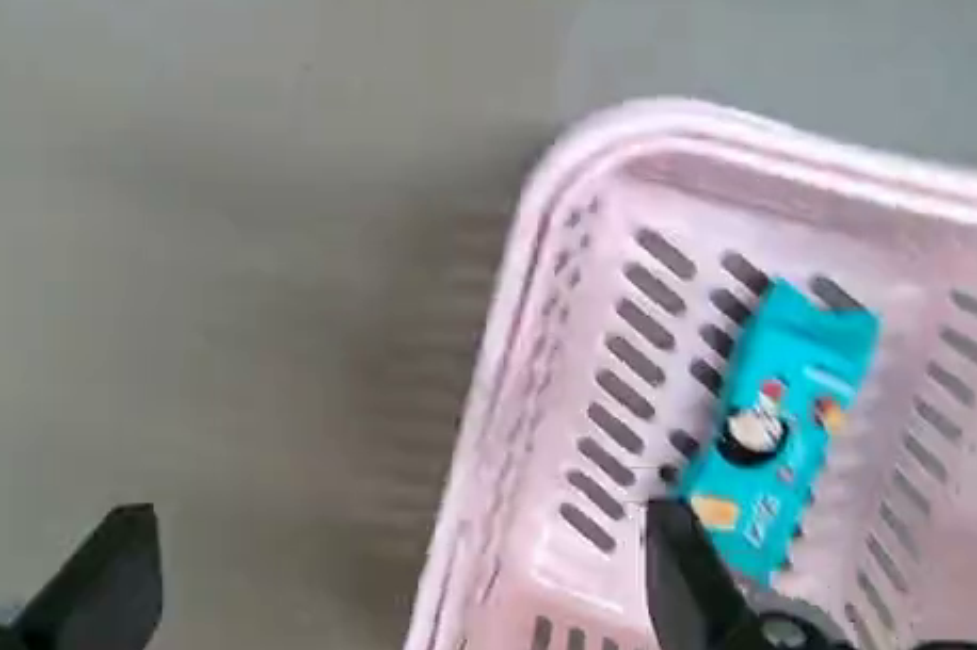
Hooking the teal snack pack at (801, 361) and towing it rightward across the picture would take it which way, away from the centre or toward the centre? Away from the centre
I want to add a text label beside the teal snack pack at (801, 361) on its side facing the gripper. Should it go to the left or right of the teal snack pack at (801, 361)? Left
